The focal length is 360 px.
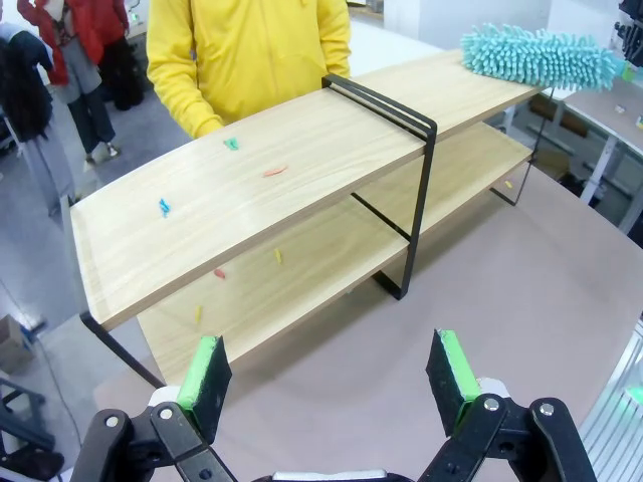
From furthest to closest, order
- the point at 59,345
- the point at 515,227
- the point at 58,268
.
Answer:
the point at 58,268, the point at 59,345, the point at 515,227

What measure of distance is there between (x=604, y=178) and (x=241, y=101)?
2.567 metres

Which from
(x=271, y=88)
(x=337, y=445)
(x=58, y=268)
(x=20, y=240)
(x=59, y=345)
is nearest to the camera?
(x=337, y=445)

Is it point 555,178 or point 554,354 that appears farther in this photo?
point 555,178

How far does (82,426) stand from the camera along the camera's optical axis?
1.278 metres

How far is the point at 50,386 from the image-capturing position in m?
1.392

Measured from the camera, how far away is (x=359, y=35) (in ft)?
5.359

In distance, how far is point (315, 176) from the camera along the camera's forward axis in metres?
0.375

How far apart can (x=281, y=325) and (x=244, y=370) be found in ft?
0.594

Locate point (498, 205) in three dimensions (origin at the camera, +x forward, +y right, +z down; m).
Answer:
(0.804, 0.427, -0.099)

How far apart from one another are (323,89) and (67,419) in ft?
5.850

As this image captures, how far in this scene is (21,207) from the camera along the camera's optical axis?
238.0cm

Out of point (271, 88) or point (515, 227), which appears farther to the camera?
point (515, 227)

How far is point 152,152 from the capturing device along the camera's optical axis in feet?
8.772

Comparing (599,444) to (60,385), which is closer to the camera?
(599,444)

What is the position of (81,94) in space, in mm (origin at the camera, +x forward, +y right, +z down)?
(2254, -1883, -1193)

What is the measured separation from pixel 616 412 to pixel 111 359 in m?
1.953

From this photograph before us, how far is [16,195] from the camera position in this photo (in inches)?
98.71

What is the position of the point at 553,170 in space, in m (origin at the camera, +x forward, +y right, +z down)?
(2.084, 1.567, -0.516)

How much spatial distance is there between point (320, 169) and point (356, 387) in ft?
1.194

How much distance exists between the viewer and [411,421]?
1.698ft

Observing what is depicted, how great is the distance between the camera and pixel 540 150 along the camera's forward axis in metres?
2.247

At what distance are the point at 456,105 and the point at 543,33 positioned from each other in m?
0.250
